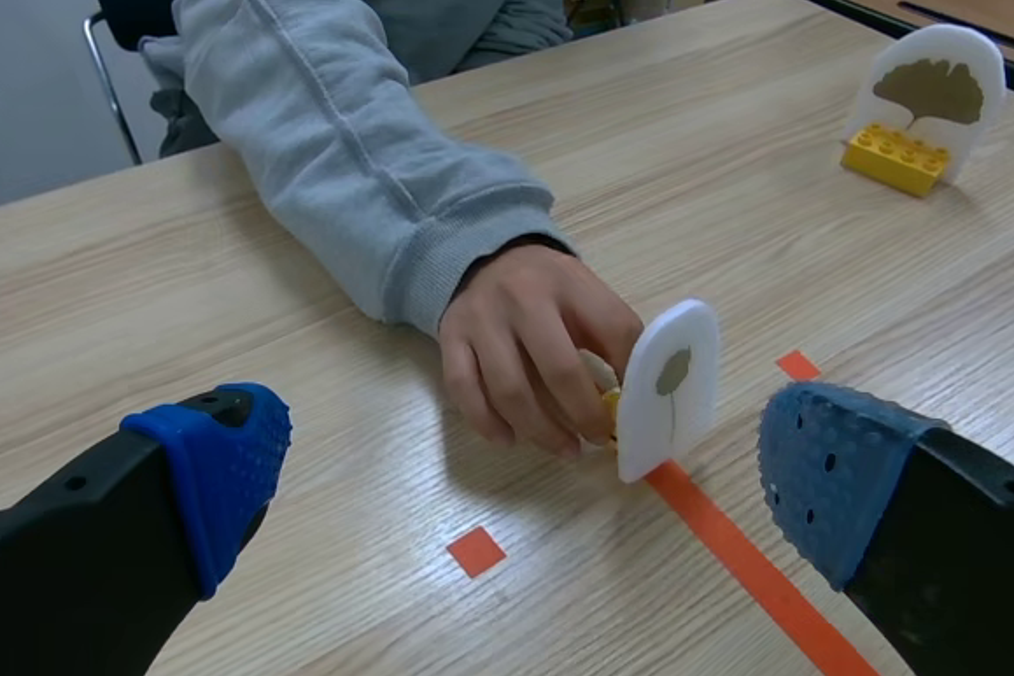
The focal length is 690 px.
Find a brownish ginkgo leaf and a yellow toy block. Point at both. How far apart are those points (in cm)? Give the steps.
Brownish ginkgo leaf: at (932, 90), depth ≈ 48.3 cm
Yellow toy block: at (881, 153), depth ≈ 49.9 cm
Difference in the image plane ≈ 4.8 cm
Depth difference = 49.9 - 48.3 = 1.6 cm
Total distance = √(difference in the image plane² + depth difference²) = √(4.8² + 1.6²) = 5.1 cm
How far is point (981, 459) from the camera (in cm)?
8.1
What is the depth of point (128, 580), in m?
0.083
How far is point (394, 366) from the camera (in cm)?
38.3
